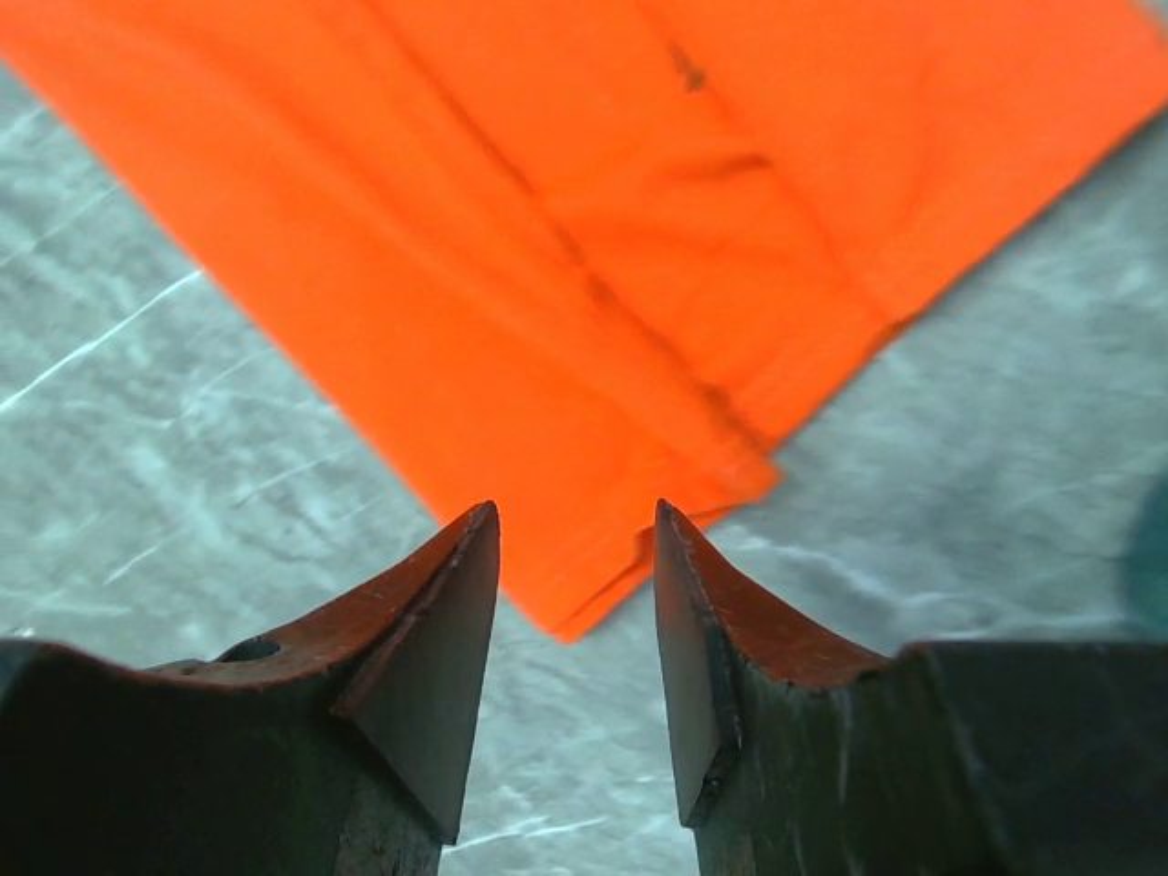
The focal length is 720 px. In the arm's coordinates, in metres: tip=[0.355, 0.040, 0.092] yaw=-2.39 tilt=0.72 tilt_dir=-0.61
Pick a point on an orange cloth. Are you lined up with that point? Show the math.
Orange cloth: pixel (577, 247)
Going straight down, the gripper lands at: (625, 453)
Error right in the picture: about -0.015 m
Error up in the picture: about 0.062 m
Picture right, in the arm's axes = (cos(yaw), sin(yaw)) = (cos(-2.39), sin(-2.39)) = (-0.731, -0.683)
Picture up, in the arm's axes = (-sin(yaw), cos(yaw)) = (0.683, -0.731)
Move = error right * picture right + error up * picture up = -0.015 * (-0.731, -0.683) + 0.062 * (0.683, -0.731) = (0.053, -0.035) m
Target = tip + move = (0.355, 0.040) + (0.053, -0.035) = (0.408, 0.005) m
Length of the move = sqrt(0.053^2 + (-0.035)^2) = 0.064 m
Lined up (within 0.02 m)? 0.064 >= 0.02, so no
